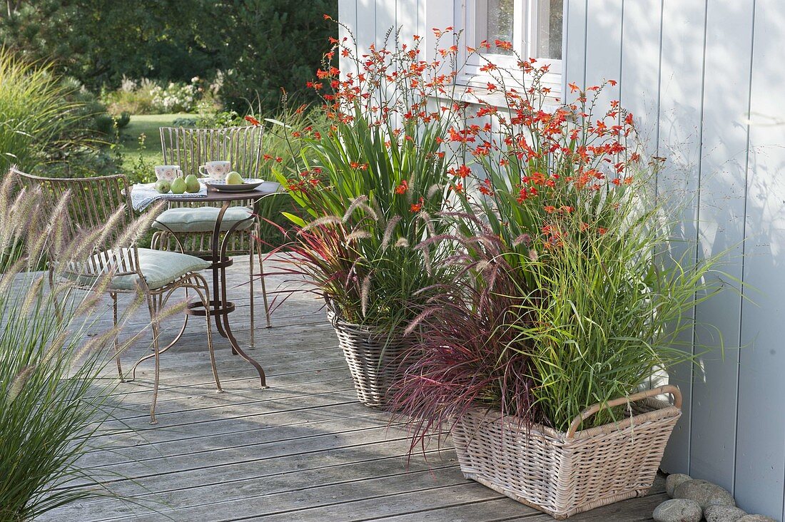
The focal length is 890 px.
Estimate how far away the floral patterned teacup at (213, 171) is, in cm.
407.0
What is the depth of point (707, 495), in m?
2.764
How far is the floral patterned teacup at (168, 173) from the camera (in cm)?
388.3
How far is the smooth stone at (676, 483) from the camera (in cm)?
288.3
